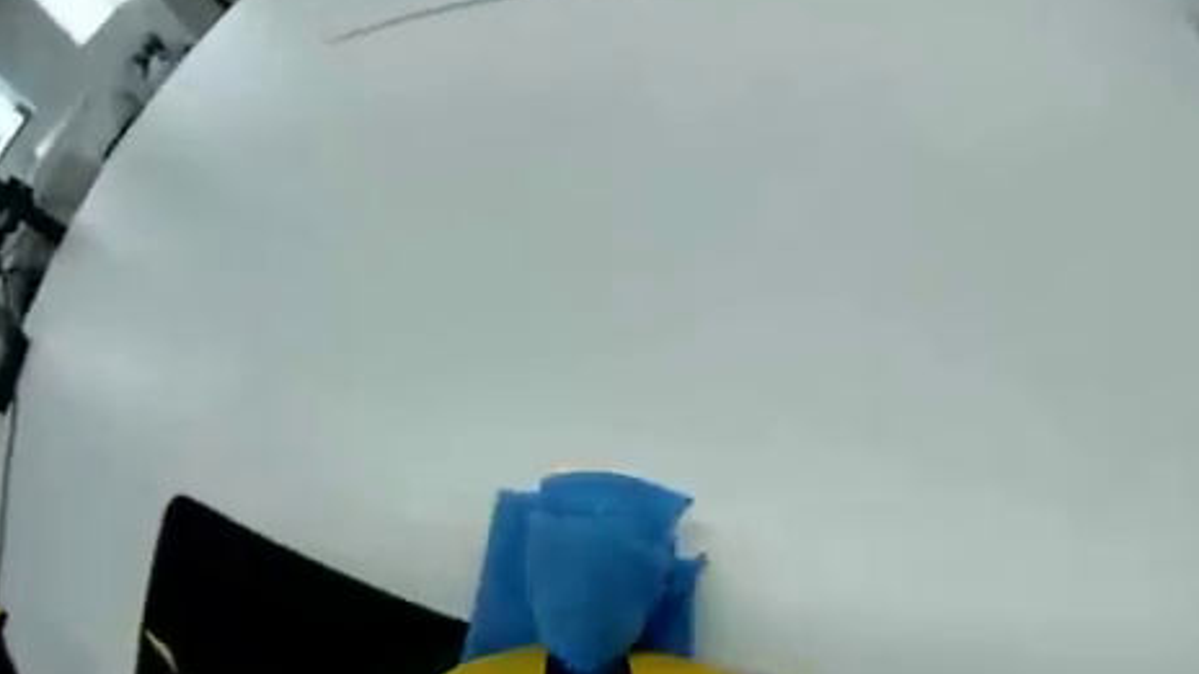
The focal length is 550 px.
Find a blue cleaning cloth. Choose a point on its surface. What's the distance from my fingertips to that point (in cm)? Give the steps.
Where the fingertips would meet: at (606, 627), depth: about 12.8 cm
Blue cleaning cloth: at (585, 577), depth: about 10.6 cm
Forward = object depth - fingertip depth = 10.6 - 12.8 = -2.2 cm
Right of the fingertips: about -0.7 cm
Down from the fingertips: about -2.1 cm
Distance = sqrt(forward^2 + right^2 + down^2) = sqrt((-2.2)^2 + (-0.7)^2 + (-2.1)^2) = 3.1 cm
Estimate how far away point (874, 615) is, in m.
0.123
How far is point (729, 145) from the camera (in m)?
0.188
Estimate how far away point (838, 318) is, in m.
0.154
